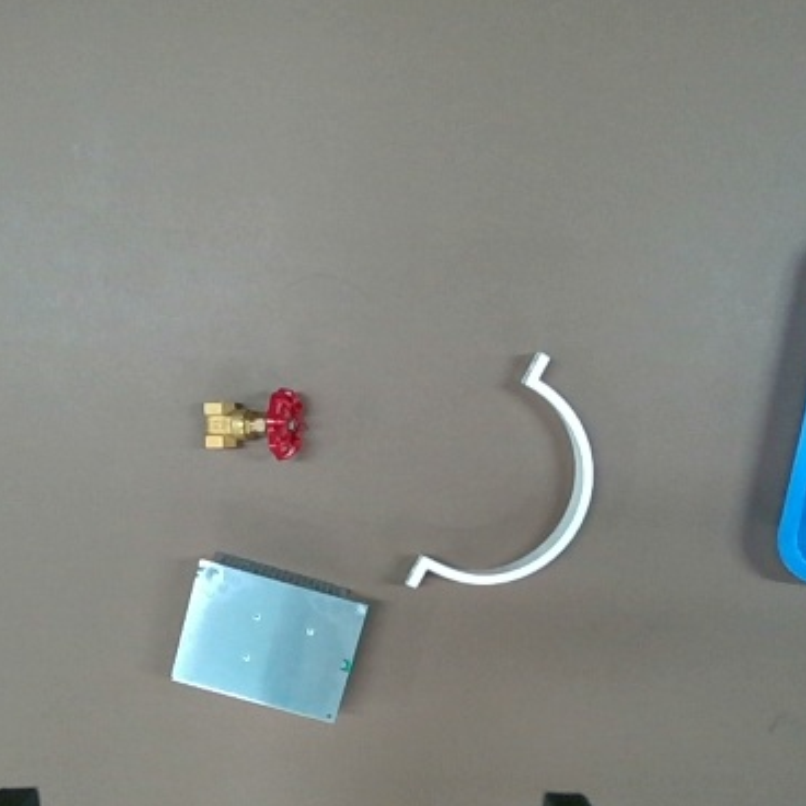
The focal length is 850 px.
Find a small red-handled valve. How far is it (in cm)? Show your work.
Pixel: (233, 425)
Edge pixels: (206, 423), (303, 423)
Apparent span = 303 − 206 = 97 px
True span ≈ 7.2 cm
Depth = focal length × true span / apparent span = 850 × 7.2 / 97 = 63.1 cm
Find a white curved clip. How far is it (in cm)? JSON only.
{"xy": [583, 485], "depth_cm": 63.0}
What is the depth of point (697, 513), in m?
0.651
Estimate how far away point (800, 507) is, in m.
0.616
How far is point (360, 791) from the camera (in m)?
0.695
